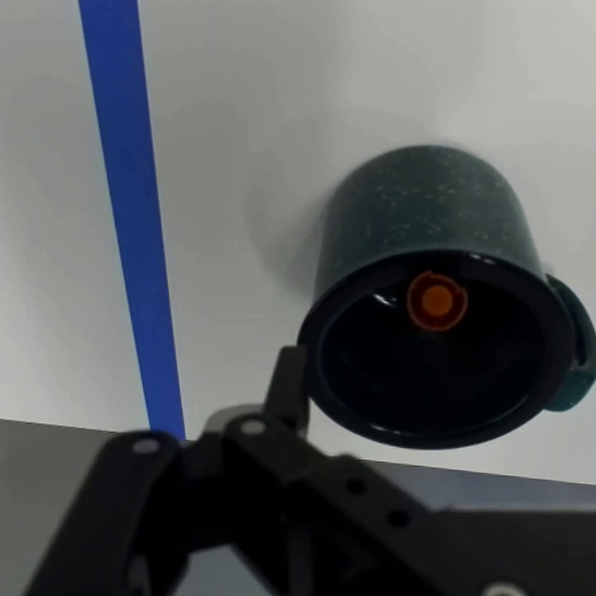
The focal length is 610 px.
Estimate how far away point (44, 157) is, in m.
0.279
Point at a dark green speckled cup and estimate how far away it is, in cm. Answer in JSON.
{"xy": [426, 390], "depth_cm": 26.5}
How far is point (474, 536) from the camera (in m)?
0.082
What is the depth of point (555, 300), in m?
0.203
